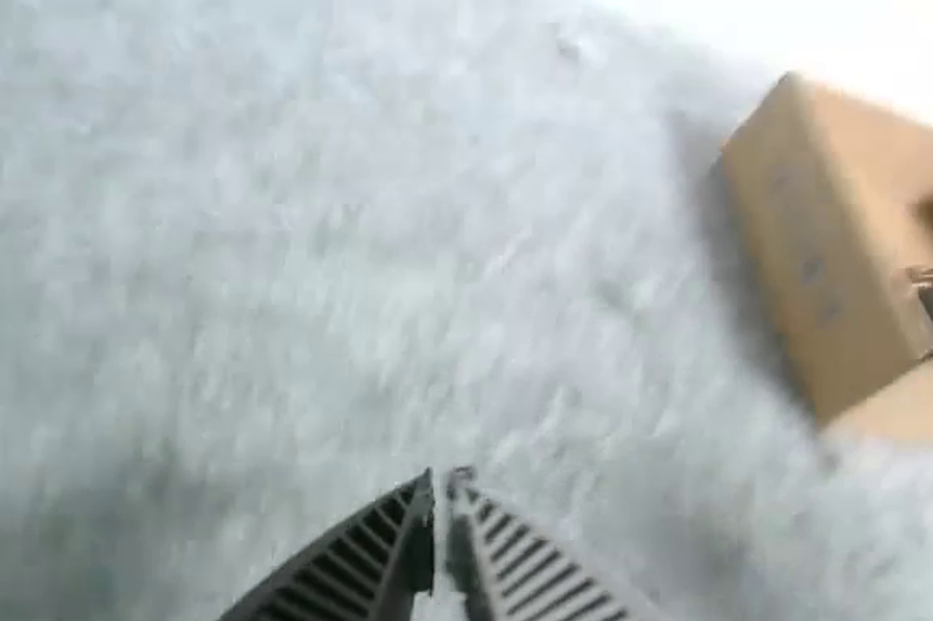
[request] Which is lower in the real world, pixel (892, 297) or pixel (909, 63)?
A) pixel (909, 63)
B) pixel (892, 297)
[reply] A) pixel (909, 63)
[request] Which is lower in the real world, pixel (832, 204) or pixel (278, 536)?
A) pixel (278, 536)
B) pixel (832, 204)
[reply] A) pixel (278, 536)
